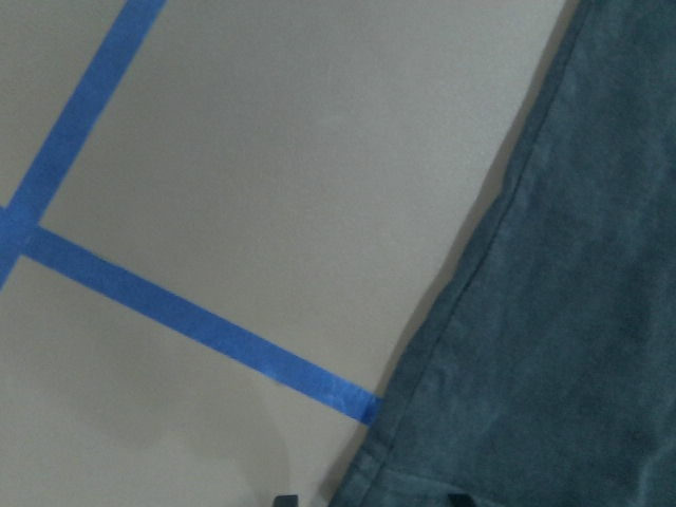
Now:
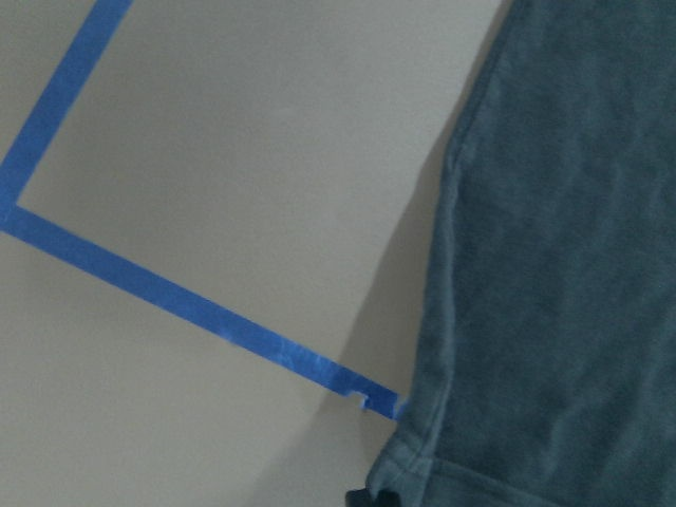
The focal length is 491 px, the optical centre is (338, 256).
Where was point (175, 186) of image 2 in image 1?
[215, 203]
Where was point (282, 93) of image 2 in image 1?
[333, 98]
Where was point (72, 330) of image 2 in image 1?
[99, 366]
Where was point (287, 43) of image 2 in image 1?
[338, 43]
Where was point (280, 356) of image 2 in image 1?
[331, 394]
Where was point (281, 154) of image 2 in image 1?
[331, 167]
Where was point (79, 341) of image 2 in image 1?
[107, 379]
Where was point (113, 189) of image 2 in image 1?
[146, 207]
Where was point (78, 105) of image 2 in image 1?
[108, 113]
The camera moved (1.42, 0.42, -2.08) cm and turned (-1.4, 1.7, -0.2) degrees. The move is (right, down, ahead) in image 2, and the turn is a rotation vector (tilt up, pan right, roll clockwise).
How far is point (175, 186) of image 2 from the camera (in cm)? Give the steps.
In image 1: (215, 203)
Lens distortion: small
Without the rotation = (215, 203) rotated by (1.4, -1.7, 0.2) degrees = (199, 190)
Shift in x = 199 - 175 = 24 px
Pixels from centre = 199 - 338 = -139 px
Depth = (focal length × move right - pixels from centre × move ahead) / shift = (491 × 1.42 - (-139) × (-2.08)) / 24 = (697.22 - 289.12) / 24 = 408.1 / 24 = 17.0 cm
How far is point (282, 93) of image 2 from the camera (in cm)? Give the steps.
In image 1: (333, 98)
Lens distortion: small
Without the rotation = (333, 98) rotated by (1.4, -1.7, 0.2) degrees = (319, 84)
Shift in x = 319 - 282 = 37 px
Pixels from centre = 319 - 338 = -19 px
Depth = (focal length × move right - pixels from centre × move ahead) / shift = (491 × 1.42 - (-19) × (-2.08)) / 37 = (697.22 - 39.52) / 37 = 657.7 / 37 = 17.8 cm
